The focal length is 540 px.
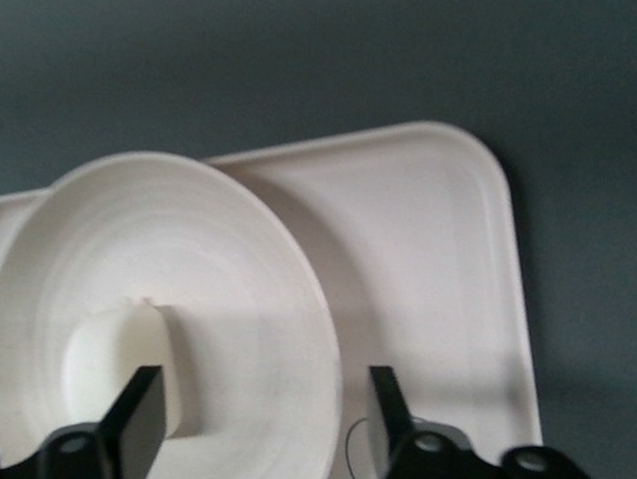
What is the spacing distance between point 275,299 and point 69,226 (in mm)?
122

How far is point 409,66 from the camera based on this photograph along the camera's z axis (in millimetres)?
234

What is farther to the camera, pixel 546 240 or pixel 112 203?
pixel 112 203

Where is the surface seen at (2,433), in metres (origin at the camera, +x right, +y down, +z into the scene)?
(-0.171, 0.105, 0.288)

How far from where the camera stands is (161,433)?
160mm

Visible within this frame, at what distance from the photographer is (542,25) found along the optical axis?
218mm

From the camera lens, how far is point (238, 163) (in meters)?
0.256

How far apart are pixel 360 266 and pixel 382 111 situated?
0.226ft

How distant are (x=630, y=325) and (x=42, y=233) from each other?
0.906 ft

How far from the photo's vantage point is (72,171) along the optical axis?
0.290 metres

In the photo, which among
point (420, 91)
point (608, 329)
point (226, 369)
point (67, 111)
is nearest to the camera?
point (608, 329)

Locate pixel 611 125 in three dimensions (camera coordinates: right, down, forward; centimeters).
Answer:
(11.2, -4.4, 21.1)

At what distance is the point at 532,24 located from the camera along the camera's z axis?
21.9 cm

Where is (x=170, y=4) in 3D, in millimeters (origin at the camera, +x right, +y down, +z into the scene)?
(-77, -122, 271)

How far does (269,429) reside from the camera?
252 mm

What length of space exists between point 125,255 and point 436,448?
20.5 cm

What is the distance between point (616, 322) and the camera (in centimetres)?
21.1

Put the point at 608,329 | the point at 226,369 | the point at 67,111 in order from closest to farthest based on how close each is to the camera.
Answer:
the point at 608,329 < the point at 226,369 < the point at 67,111

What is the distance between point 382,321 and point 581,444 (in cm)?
8.7

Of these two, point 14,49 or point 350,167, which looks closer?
point 350,167

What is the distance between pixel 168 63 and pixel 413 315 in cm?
17.4

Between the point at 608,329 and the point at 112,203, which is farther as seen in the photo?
the point at 112,203

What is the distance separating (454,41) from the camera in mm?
228
